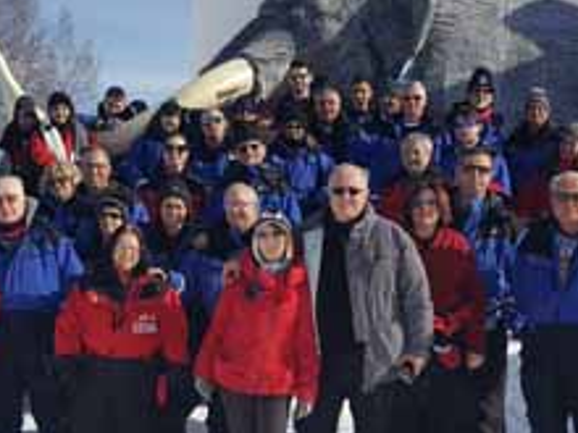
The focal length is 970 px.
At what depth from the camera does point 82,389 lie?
15.2 feet

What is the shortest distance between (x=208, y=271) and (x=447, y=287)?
1176 millimetres

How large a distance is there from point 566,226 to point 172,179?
6.69ft

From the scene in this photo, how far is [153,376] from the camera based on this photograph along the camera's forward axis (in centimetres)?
471

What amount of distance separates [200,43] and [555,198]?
1345cm

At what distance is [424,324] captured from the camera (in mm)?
4273

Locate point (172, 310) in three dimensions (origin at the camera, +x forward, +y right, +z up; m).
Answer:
(4.64, -0.56, -0.46)

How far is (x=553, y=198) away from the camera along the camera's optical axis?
4.61 metres

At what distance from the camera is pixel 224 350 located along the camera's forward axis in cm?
429

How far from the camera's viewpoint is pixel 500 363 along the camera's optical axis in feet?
16.1

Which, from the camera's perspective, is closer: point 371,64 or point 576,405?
point 576,405

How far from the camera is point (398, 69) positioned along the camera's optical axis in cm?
717

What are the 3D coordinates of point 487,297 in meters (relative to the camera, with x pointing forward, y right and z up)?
(4.79, 0.96, -0.40)

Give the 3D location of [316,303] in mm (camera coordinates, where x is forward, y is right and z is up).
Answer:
(4410, 122, -394)

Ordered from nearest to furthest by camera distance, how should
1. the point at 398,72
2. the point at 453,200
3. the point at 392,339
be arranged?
1. the point at 392,339
2. the point at 453,200
3. the point at 398,72

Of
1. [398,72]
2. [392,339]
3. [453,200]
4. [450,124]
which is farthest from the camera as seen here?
[398,72]

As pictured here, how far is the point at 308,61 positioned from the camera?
7.30 meters

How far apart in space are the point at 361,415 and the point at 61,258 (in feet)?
5.59

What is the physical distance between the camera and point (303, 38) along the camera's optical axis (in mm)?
7319

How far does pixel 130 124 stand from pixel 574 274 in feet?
10.4

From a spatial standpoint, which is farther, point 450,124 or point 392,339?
point 450,124

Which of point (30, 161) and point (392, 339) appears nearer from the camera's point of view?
point (392, 339)

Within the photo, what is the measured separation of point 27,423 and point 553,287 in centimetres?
344
